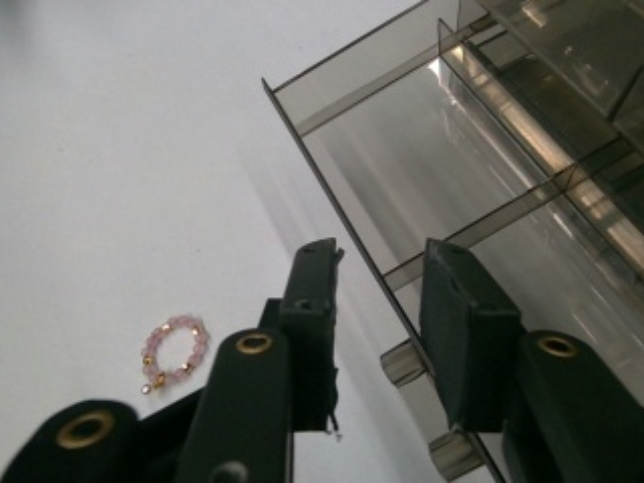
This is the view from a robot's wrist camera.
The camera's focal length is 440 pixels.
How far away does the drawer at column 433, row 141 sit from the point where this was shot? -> 7.7 in
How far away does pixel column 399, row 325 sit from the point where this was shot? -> 6.5 in
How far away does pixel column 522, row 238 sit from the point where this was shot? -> 6.6 in
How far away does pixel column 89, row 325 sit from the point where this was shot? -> 7.6 in
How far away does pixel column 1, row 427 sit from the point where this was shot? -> 7.2 in
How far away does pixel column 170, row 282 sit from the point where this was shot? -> 7.6 in
